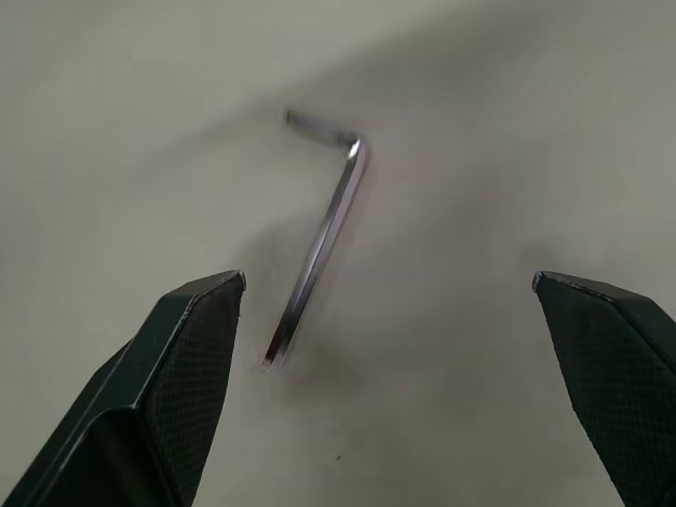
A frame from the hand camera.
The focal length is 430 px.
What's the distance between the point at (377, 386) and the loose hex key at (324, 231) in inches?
Roughly 1.7 inches

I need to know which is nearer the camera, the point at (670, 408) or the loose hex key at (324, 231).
The point at (670, 408)

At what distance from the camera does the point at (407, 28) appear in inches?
Roughly 5.0 inches

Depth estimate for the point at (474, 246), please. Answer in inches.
Roughly 4.4 inches

